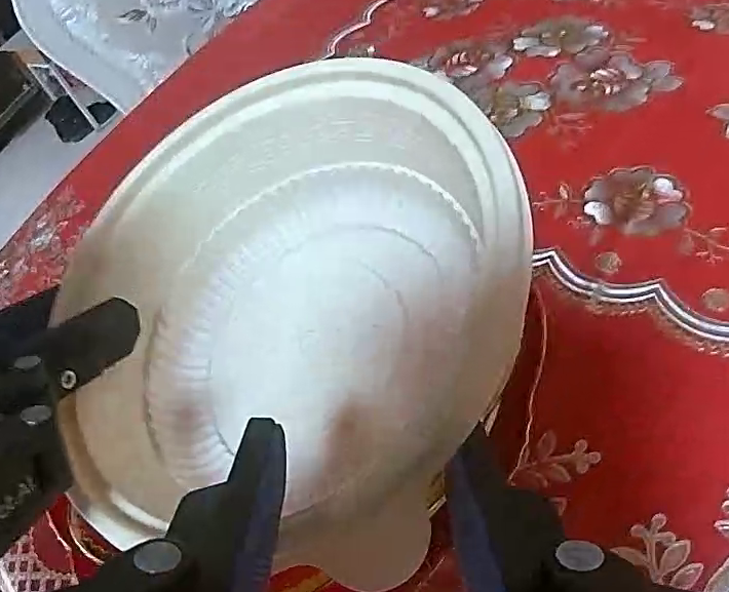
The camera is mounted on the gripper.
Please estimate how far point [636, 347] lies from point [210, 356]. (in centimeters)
From point [636, 347] to point [210, 356] it is 15.2 cm.
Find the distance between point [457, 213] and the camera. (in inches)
Point [457, 213] appears at a camera distance of 6.4 in.
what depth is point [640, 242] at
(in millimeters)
From the viewpoint of this photo, point [640, 242] is 248 mm away.
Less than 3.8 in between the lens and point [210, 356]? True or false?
false
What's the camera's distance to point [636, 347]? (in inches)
Point [636, 347] is at a depth of 8.7 in.
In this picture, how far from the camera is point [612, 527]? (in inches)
Point [612, 527] has a depth from the camera of 7.3 in.
